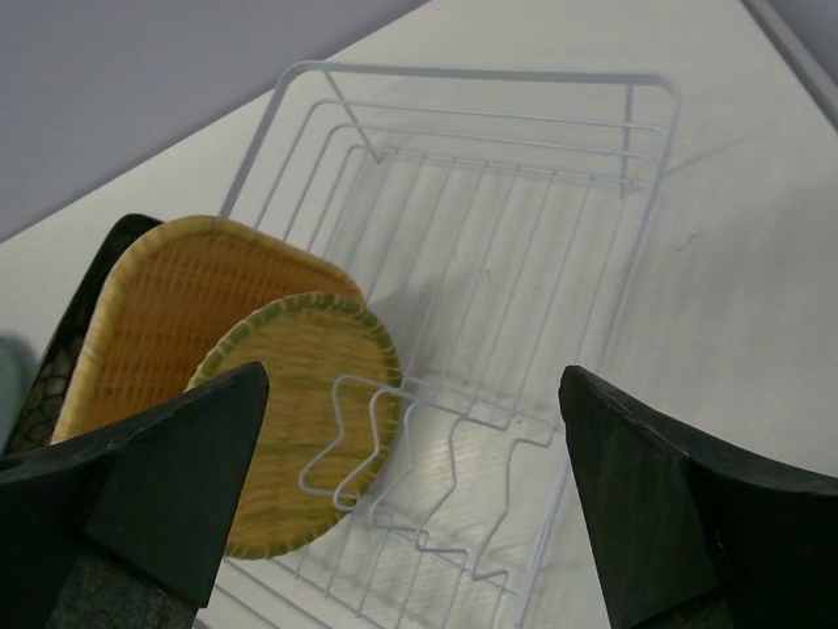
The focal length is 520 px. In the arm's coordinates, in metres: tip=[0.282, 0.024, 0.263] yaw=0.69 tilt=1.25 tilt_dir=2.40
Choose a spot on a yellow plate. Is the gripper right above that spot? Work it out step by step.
Yellow plate: pixel (296, 393)
Where the gripper would land: (560, 447)
Offset right in the picture ≈ -0.150 m
Offset up in the picture ≈ 0.029 m
Picture right, in the arm's axes = (cos(yaw), sin(yaw)) = (cos(0.69), sin(0.69)) = (0.771, 0.637)
Picture up, in the arm's axes = (-sin(yaw), cos(yaw)) = (-0.637, 0.771)
Move = offset right · picture right + offset up · picture up = -0.150 · (0.771, 0.637) + 0.029 · (-0.637, 0.771) = (-0.134, -0.073) m
Goal = tip + move = (0.282, 0.024) + (-0.134, -0.073) = (0.148, -0.049) m
Length of the move = √((-0.134)² + (-0.073)²) = 0.153 m
Lined up (within 0.02 m)? 0.153 ≥ 0.02, so no
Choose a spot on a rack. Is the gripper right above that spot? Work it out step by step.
Rack: pixel (524, 261)
Where the gripper would land: (560, 447)
Offset right in the picture ≈ -0.018 m
Offset up in the picture ≈ 0.146 m
Picture right, in the arm's axes = (cos(yaw), sin(yaw)) = (cos(0.69), sin(0.69)) = (0.771, 0.637)
Picture up, in the arm's axes = (-sin(yaw), cos(yaw)) = (-0.637, 0.771)
Move = offset right · picture right + offset up · picture up = -0.018 · (0.771, 0.637) + 0.146 · (-0.637, 0.771) = (-0.107, 0.101) m
Goal = tip + move = (0.282, 0.024) + (-0.107, 0.101) = (0.175, 0.125) m
Length of the move = √((-0.107)² + 0.101²) = 0.147 m
Lined up (within 0.02 m)? 0.147 ≥ 0.02, so no
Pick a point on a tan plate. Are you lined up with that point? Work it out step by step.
Tan plate: pixel (183, 307)
Where the gripper would land: (560, 447)
Offset right in the picture ≈ -0.177 m
Offset up in the picture ≈ 0.068 m
Picture right, in the arm's axes = (cos(yaw), sin(yaw)) = (cos(0.69), sin(0.69)) = (0.771, 0.637)
Picture up, in the arm's axes = (-sin(yaw), cos(yaw)) = (-0.637, 0.771)
Move = offset right · picture right + offset up · picture up = -0.177 · (0.771, 0.637) + 0.068 · (-0.637, 0.771) = (-0.180, -0.060) m
Goal = tip + move = (0.282, 0.024) + (-0.180, -0.060) = (0.102, -0.036) m
Length of the move = √((-0.180)² + (-0.060)²) = 0.190 m
Lined up (within 0.02 m)? 0.190 ≥ 0.02, so no
